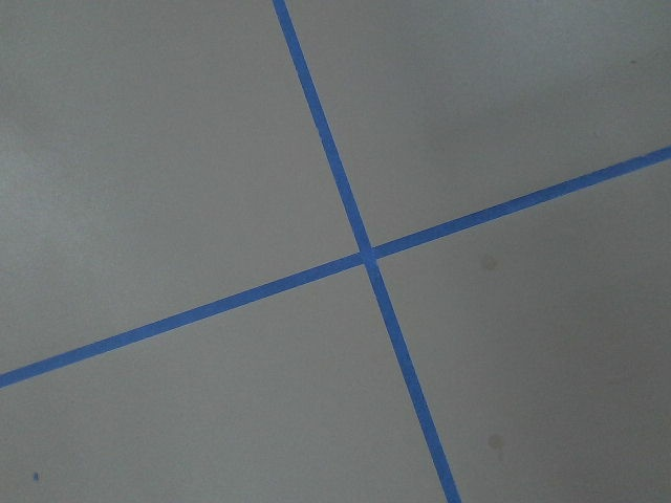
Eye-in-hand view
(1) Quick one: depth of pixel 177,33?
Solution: ~41.7 centimeters
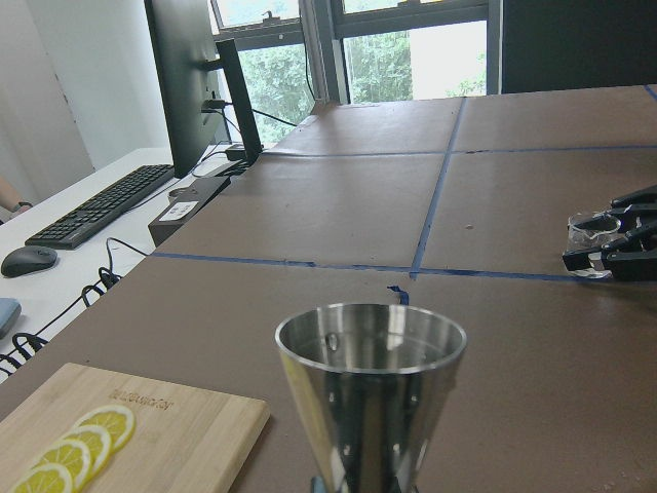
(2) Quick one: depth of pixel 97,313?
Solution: ~60.1 centimeters
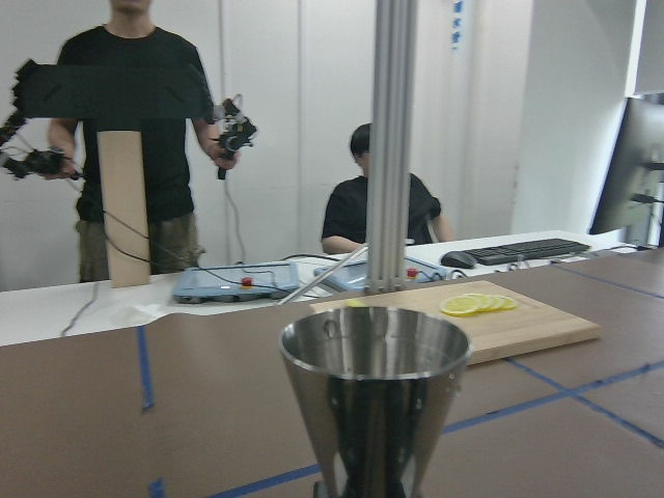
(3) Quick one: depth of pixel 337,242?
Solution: ~205.0 centimeters
